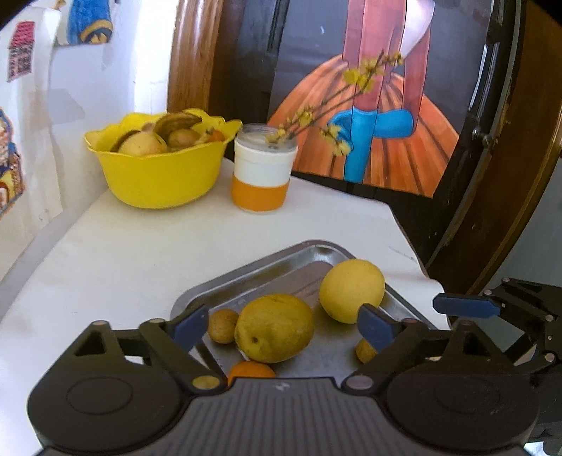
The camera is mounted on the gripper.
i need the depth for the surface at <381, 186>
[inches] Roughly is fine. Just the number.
29
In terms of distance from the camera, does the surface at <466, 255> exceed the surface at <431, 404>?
Yes.
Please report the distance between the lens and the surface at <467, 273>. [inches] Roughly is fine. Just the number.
27
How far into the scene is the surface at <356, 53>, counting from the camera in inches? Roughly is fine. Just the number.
20
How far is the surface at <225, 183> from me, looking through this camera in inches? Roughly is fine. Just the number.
16
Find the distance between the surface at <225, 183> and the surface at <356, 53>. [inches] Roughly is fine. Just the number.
18
